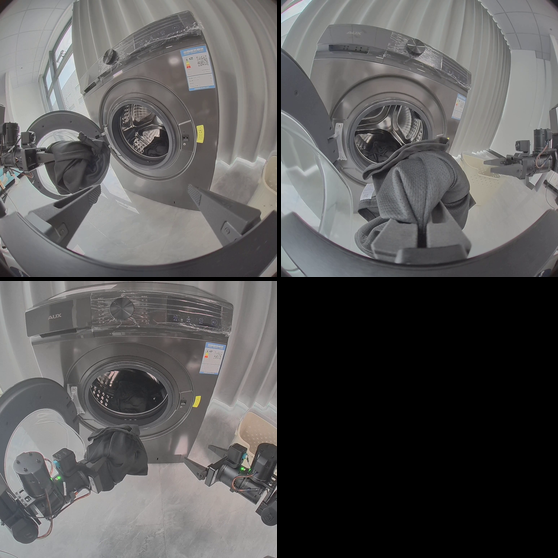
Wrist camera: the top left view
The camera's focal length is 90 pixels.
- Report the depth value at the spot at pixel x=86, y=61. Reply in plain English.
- It's about 77.3 cm away.
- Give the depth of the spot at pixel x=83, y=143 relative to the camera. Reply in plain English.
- It's 19.3 cm away.
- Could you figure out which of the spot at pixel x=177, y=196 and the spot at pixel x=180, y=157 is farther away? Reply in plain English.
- The spot at pixel x=177, y=196 sits farther back.
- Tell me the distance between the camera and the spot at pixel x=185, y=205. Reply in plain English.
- About 40.7 cm.
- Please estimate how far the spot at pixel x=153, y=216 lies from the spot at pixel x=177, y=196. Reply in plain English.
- Roughly 20.9 cm.
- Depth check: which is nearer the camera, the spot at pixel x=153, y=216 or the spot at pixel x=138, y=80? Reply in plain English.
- The spot at pixel x=138, y=80 is nearer.
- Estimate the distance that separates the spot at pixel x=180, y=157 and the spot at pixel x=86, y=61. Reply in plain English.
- 126.2 cm
